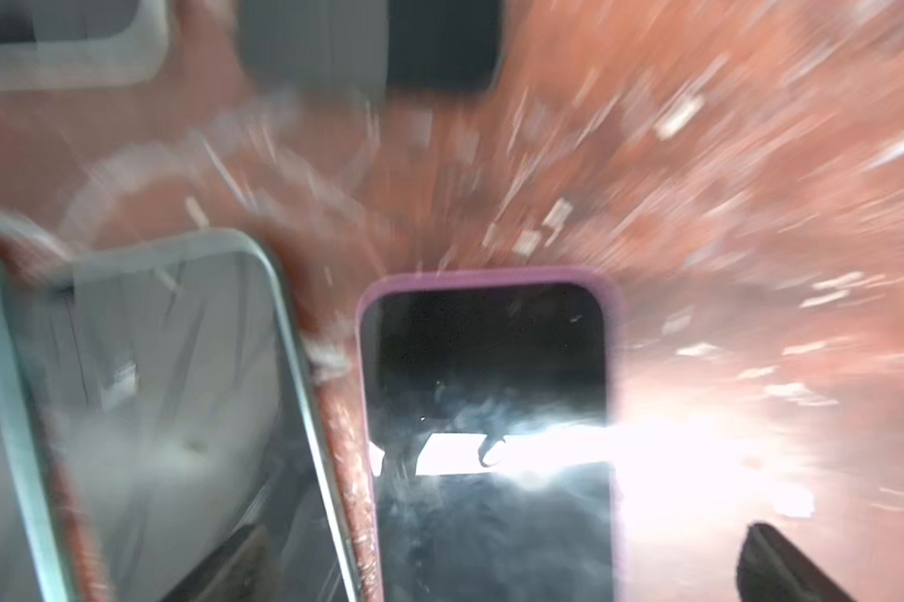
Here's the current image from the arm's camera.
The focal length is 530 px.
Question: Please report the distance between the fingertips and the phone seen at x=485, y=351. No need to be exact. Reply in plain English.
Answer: Right now, the phone seen at x=485, y=351 is 7 cm from the gripper tips.

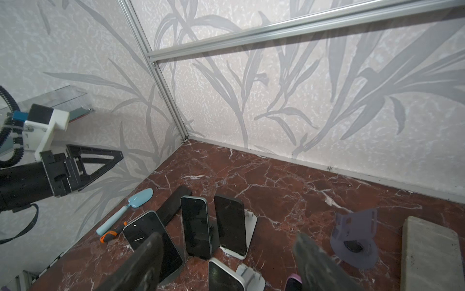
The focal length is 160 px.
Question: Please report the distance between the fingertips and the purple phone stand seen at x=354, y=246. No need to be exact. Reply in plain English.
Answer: Right now, the purple phone stand seen at x=354, y=246 is 41 cm from the gripper tips.

